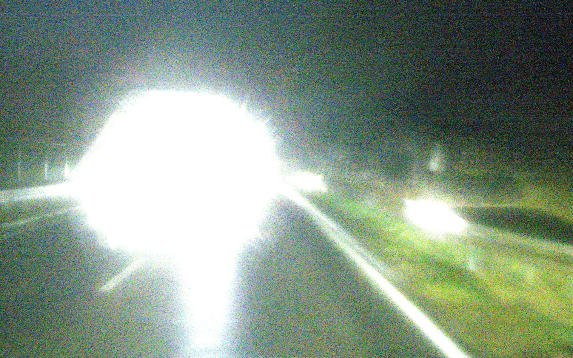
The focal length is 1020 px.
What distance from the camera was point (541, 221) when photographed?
16172mm

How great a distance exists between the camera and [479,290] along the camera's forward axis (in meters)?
12.3

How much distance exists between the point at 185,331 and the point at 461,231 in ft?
28.6

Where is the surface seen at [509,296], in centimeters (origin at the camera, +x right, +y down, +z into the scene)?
(247, 132, 1122)

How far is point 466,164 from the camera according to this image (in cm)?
1729

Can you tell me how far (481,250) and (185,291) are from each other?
4.27 metres

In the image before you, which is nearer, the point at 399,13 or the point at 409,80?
the point at 399,13

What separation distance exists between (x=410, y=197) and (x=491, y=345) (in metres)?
13.3

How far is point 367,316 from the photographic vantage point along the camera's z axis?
33.6 feet

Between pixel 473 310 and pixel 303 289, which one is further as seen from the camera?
pixel 303 289

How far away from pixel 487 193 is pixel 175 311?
8.32 meters

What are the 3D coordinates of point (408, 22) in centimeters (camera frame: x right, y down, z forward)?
(465, -569, 3840)

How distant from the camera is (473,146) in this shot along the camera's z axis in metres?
17.3

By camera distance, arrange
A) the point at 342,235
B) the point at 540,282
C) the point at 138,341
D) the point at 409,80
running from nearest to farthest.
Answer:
the point at 138,341 < the point at 540,282 < the point at 342,235 < the point at 409,80

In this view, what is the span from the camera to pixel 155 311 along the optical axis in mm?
10364

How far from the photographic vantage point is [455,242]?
17.1 meters

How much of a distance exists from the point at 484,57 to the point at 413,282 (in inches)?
866

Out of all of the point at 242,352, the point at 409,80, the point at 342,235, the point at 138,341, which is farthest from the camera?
the point at 409,80

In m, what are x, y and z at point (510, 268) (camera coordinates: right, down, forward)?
(3.05, 1.25, 13.81)

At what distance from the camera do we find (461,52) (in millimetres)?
38136

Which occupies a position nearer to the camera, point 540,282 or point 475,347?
point 475,347

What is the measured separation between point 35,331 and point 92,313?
1.07m

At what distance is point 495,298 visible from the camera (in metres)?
11.7
